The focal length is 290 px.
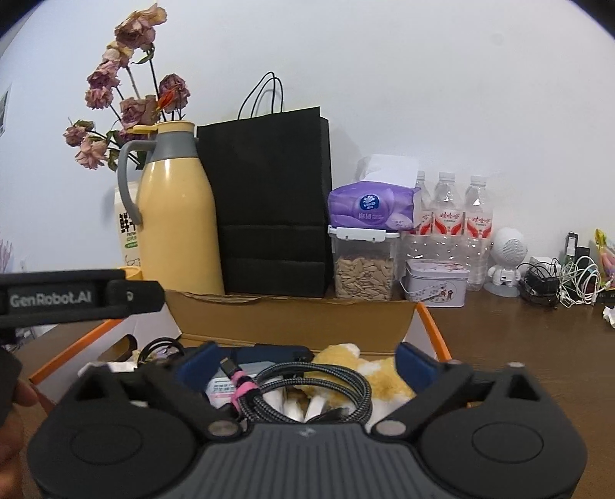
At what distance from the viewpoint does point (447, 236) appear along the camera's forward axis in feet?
1.59

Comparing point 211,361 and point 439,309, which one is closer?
point 211,361

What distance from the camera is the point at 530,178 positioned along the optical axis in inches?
17.43

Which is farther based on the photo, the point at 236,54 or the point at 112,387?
the point at 236,54

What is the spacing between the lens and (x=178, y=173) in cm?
37.4

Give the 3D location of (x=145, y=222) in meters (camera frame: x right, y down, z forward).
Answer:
(-0.241, -0.081, 0.369)

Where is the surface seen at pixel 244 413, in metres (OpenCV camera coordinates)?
(-0.039, 0.084, 0.158)

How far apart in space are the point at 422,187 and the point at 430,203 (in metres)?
0.04

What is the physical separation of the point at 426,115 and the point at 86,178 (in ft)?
3.23

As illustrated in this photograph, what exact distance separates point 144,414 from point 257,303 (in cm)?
27.4

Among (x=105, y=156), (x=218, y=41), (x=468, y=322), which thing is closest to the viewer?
(x=468, y=322)

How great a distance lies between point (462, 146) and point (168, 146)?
1.742 feet

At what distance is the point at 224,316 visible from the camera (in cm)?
34.1

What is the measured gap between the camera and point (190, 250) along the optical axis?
1.327 ft

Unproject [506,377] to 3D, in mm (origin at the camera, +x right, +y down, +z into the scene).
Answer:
(64, 32, 72)

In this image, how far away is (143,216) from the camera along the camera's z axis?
366mm

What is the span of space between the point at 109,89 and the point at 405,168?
0.63 m

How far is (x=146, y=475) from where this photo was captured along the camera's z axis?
0.04 m

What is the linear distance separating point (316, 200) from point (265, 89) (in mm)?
301

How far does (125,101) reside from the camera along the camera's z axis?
0.36m

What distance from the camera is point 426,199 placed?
49.8cm

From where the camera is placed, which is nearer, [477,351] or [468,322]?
[477,351]

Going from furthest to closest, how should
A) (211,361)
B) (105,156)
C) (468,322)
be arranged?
(105,156), (468,322), (211,361)
